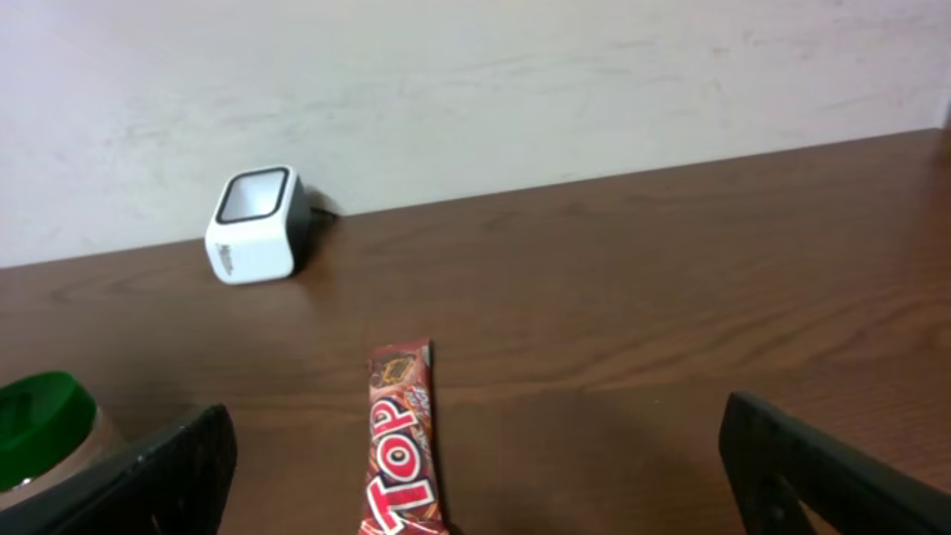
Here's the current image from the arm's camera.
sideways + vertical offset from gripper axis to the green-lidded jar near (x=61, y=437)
21.3 cm to the left; 11.2 cm down
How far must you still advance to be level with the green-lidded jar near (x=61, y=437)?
roughly 11.4 cm
